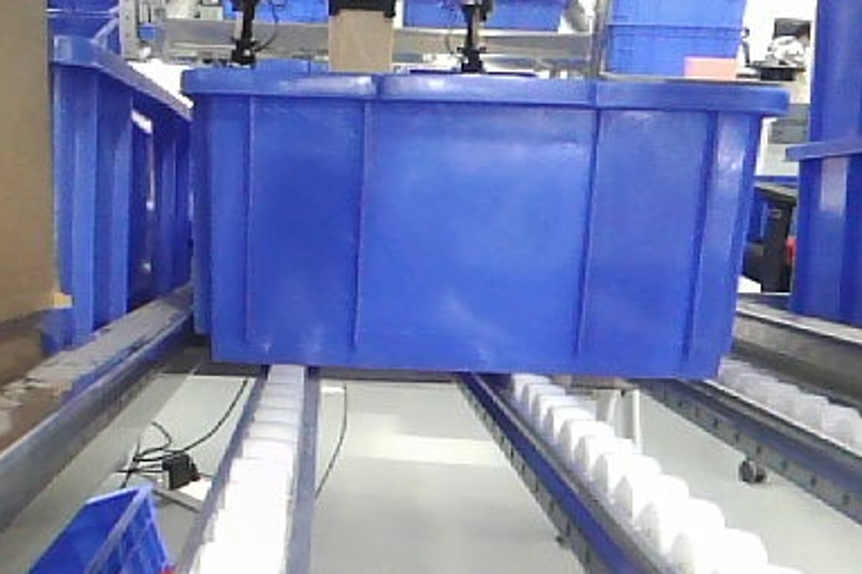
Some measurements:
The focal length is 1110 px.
the blue bin @ (480, 208) width (real): 6.9 inches
the blue bin @ (480, 208) length estimate: 12.9 inches
